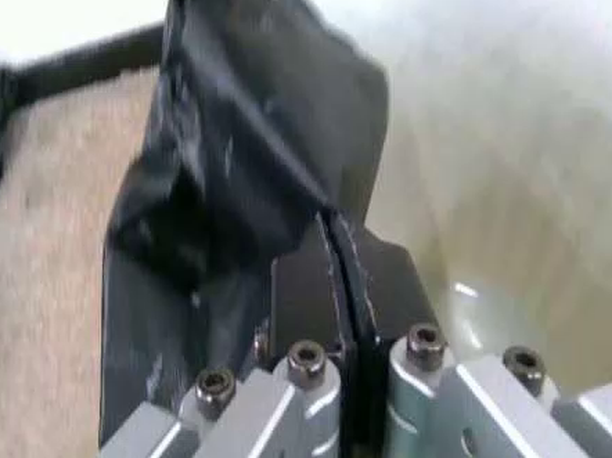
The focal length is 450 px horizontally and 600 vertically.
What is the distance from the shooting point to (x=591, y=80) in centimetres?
24.7

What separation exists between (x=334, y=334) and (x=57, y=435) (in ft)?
1.652

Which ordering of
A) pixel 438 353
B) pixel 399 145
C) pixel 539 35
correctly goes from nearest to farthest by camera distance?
pixel 438 353 < pixel 539 35 < pixel 399 145

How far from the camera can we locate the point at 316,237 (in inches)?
4.81

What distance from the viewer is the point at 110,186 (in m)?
0.585

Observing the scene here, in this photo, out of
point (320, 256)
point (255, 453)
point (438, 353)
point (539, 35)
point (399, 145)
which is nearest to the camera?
point (255, 453)

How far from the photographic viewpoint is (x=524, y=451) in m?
0.064

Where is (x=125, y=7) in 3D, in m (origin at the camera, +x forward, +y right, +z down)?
(0.575, -0.238, -0.217)

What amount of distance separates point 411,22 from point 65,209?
52.3 cm

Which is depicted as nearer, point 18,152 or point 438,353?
point 438,353

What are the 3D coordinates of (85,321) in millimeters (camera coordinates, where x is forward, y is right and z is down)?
(523, -266, 84)

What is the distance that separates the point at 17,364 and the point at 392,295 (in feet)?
1.890

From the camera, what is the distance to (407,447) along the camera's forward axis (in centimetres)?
8.9

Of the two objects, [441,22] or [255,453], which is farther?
[441,22]

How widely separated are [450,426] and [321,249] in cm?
4.9

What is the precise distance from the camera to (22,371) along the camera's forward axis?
52.1 cm

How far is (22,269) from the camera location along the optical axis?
0.578m

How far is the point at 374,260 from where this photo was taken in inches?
4.44

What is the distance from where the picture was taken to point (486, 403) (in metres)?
0.071

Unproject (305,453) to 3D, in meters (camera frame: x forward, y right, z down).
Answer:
(0.081, 0.000, 0.030)

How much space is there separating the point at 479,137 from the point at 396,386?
248mm

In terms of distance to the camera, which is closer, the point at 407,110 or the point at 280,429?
the point at 280,429

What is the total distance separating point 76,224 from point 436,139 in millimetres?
478
